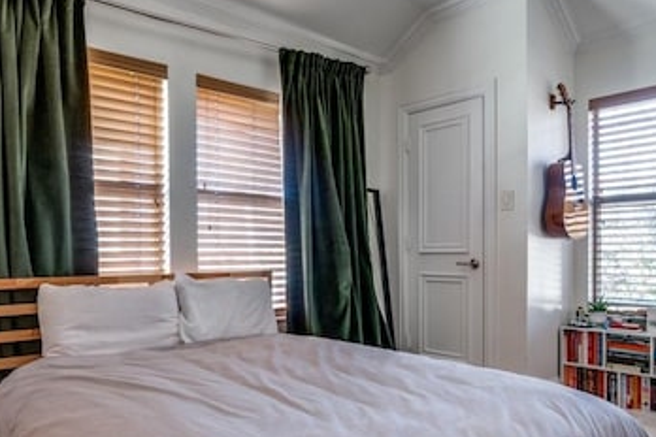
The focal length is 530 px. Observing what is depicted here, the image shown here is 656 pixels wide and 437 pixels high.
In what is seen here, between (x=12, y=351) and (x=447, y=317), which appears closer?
(x=12, y=351)

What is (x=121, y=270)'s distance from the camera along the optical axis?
2.76 meters

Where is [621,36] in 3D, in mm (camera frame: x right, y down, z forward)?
(1958, -1203, 3740)

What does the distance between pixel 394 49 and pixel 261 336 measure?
2.59 m

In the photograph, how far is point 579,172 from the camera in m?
3.52

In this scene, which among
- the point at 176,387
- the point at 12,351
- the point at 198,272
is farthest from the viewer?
the point at 198,272

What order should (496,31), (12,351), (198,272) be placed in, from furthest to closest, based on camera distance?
1. (496,31)
2. (198,272)
3. (12,351)

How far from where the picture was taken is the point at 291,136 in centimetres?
349

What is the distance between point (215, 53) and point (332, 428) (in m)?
2.62

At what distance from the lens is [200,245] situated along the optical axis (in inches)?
122

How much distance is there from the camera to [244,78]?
3386 millimetres

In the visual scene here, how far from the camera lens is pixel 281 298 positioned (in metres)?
3.48

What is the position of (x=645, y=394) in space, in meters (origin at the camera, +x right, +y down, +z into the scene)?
(1.96, 1.10, 3.27)

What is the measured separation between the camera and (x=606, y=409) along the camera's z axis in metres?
1.45

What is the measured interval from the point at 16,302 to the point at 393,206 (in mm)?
2702

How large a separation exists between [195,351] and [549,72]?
294 cm

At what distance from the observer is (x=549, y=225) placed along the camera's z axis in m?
3.43

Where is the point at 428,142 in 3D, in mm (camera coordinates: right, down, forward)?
(732, -546, 3963)

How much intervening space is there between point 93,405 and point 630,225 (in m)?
3.48

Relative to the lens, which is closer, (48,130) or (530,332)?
(48,130)

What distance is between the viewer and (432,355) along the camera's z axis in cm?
384

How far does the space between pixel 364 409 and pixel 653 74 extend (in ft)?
10.8

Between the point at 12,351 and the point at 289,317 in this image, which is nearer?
the point at 12,351
